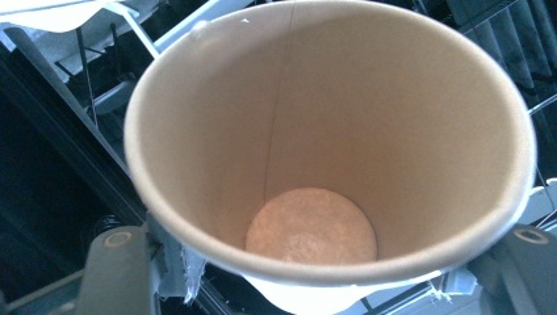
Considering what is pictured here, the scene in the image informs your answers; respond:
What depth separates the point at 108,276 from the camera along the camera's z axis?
2.15 inches

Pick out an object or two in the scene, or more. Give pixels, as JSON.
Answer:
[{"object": "brown paper cup", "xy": [329, 151]}]
